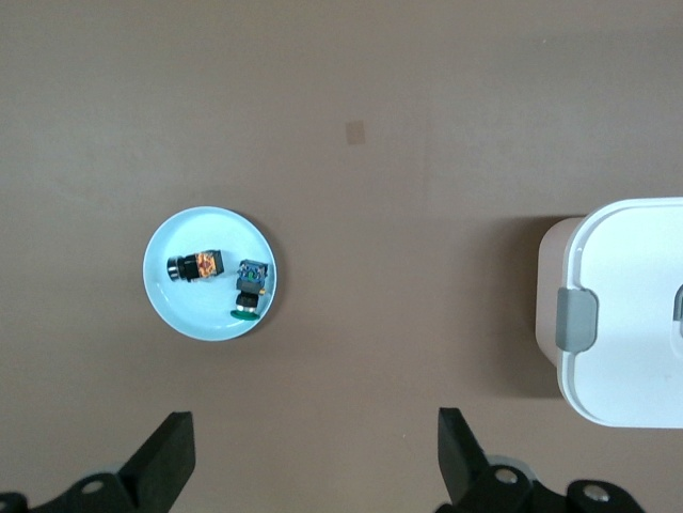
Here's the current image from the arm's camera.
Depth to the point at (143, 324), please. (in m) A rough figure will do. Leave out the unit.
0.59
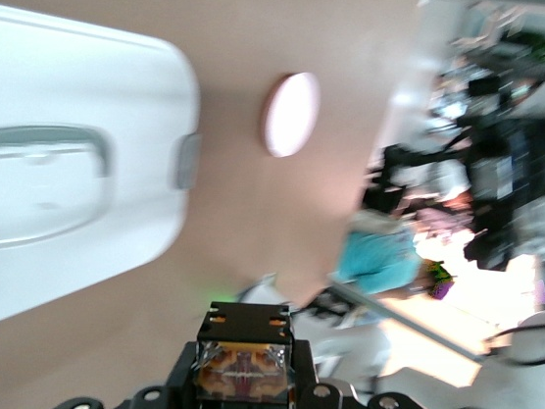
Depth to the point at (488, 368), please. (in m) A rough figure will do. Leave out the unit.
0.47
